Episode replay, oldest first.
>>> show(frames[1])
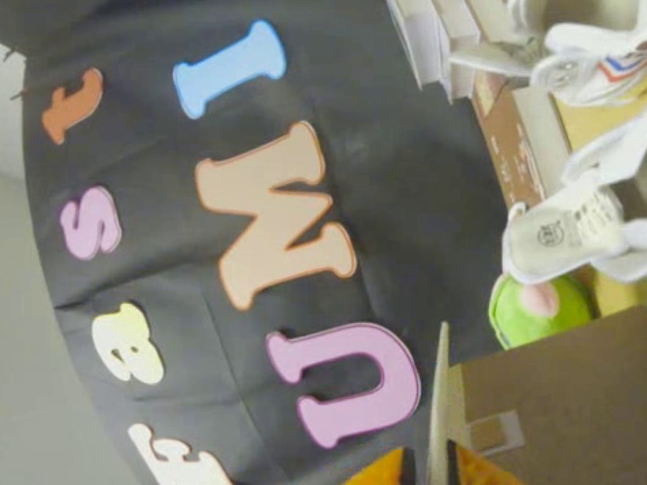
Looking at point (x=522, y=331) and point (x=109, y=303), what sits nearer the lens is point (x=522, y=331).
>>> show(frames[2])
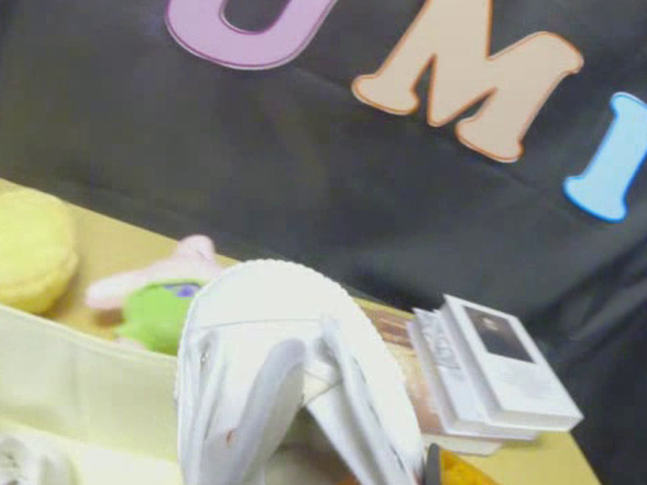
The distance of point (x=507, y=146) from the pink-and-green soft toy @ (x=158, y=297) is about 0.675 m.
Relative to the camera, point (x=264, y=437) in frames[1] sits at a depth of 1.035 m.
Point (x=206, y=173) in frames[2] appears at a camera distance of 0.780 m.
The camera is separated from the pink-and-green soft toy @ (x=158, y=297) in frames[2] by 0.437 m.
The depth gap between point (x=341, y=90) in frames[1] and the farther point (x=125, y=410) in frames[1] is 0.308 m.
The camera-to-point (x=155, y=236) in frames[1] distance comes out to 1.088 m.
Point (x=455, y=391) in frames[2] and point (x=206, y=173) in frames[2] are 0.583 m apart.
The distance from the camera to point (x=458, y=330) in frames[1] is 0.866 m.
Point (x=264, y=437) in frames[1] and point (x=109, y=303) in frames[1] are 0.605 m apart.
